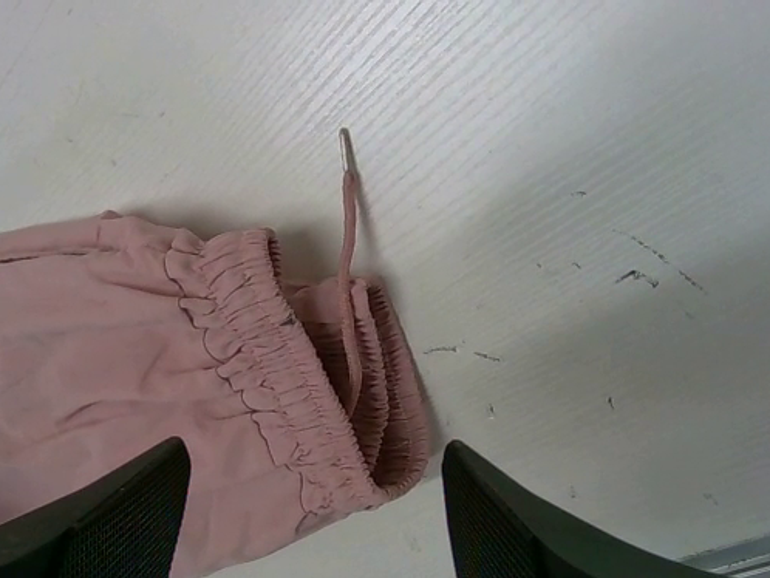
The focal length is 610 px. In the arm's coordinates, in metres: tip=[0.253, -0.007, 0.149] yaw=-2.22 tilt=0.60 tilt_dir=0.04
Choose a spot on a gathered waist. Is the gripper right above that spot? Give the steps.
Gathered waist: pixel (308, 405)
Spot straight below the gripper: (453, 295)
Gap right in the picture ≈ -0.049 m
Gap up in the picture ≈ -0.042 m
Picture right, in the arm's axes = (cos(yaw), sin(yaw)) = (cos(-2.22), sin(-2.22)) = (-0.605, -0.797)
Picture up, in the arm's axes = (-sin(yaw), cos(yaw)) = (0.797, -0.605)
Move = gap right × picture right + gap up × picture up = -0.049 × (-0.605, -0.797) + (-0.042) × (0.797, -0.605) = (-0.004, 0.064) m
Target = tip + move = (0.253, -0.007) + (-0.004, 0.064) = (0.249, 0.057) m
Length of the move = √((-0.004)² + 0.064²) = 0.064 m
Lined up (within 0.02 m)? 0.064 ≥ 0.02, so no
